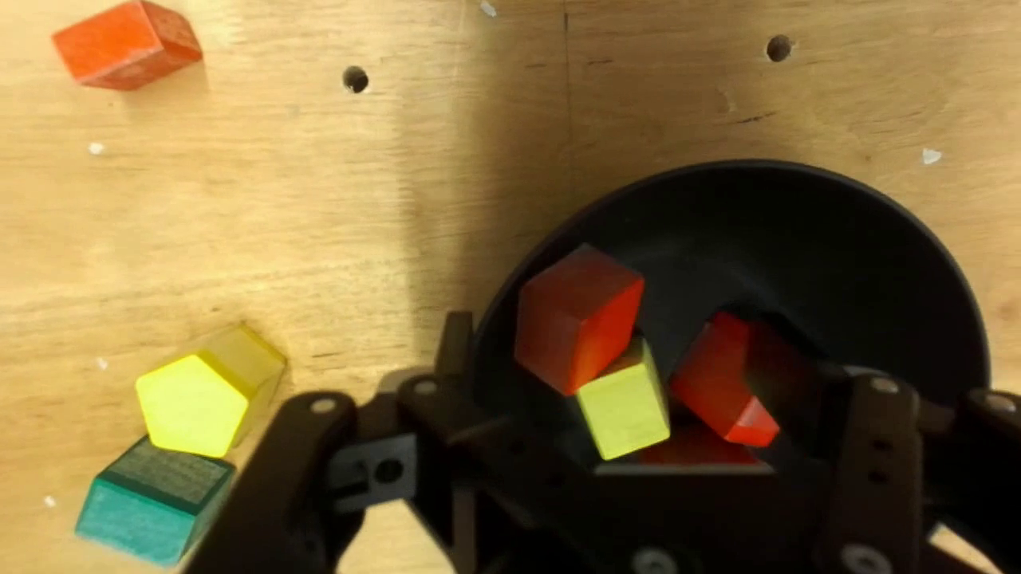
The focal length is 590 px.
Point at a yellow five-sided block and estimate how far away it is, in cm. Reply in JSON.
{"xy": [207, 393], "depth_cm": 20.5}
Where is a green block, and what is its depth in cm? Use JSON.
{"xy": [157, 493], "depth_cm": 22.4}
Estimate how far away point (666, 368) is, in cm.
24.9
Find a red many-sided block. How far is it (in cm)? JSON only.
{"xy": [125, 46], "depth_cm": 18.8}
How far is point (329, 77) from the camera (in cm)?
21.8
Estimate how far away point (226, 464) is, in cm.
25.4
